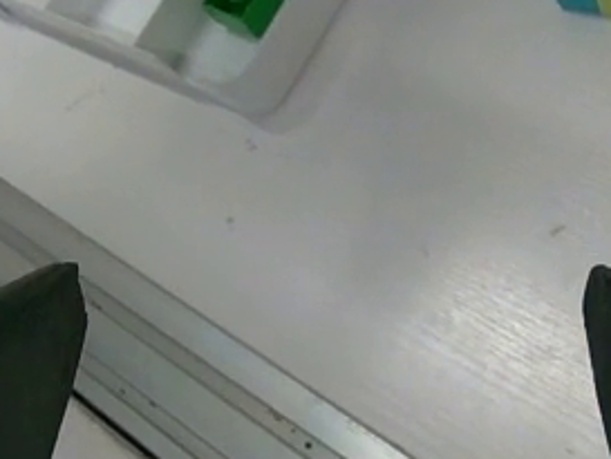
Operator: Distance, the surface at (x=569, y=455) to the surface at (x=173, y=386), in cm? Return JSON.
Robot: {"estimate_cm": 19.2}
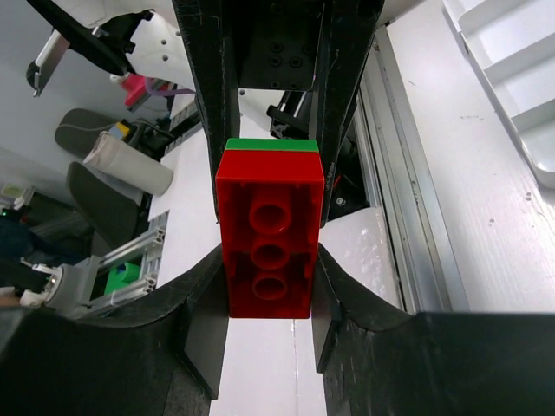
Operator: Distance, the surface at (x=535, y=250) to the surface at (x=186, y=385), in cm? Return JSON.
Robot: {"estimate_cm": 35.1}
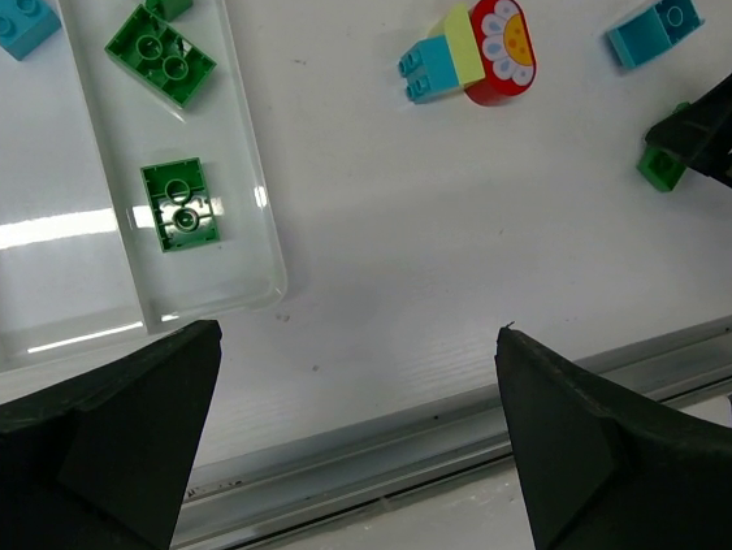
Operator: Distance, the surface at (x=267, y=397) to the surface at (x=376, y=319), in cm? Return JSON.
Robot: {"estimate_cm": 8.8}
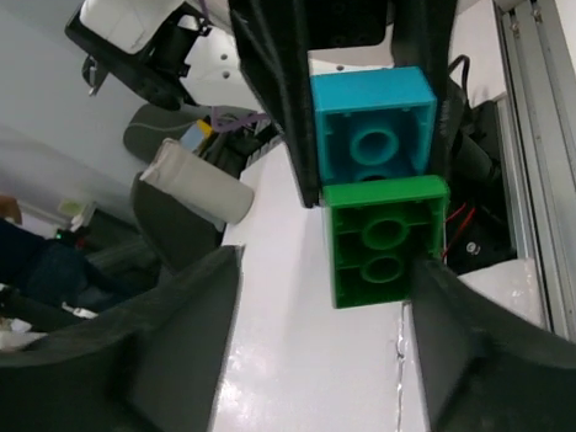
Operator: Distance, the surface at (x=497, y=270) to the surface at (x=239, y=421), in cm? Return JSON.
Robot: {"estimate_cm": 39.6}
